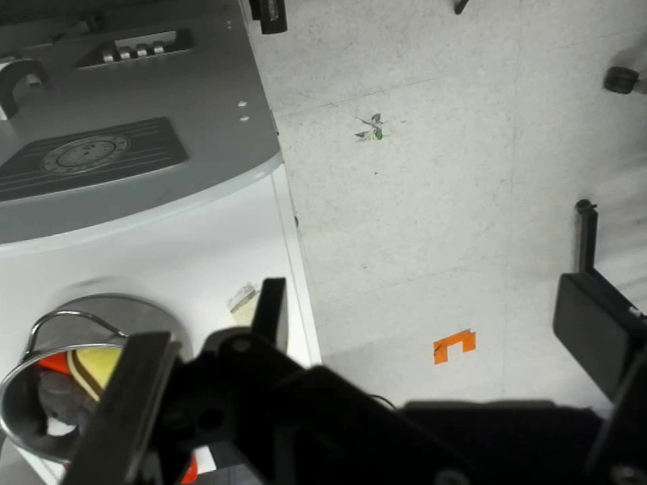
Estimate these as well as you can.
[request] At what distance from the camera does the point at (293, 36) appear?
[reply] roughly 1.038 m
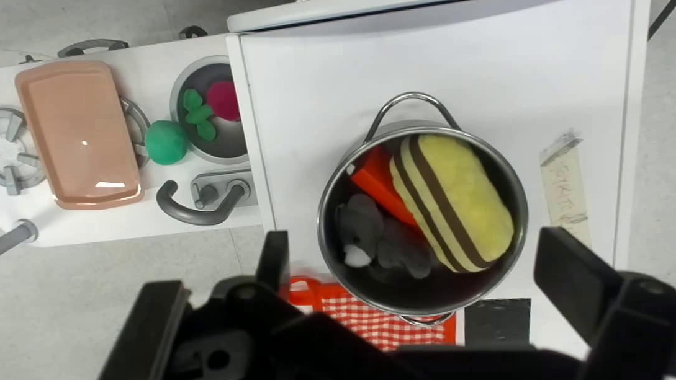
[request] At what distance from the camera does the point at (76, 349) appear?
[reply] roughly 1.402 m
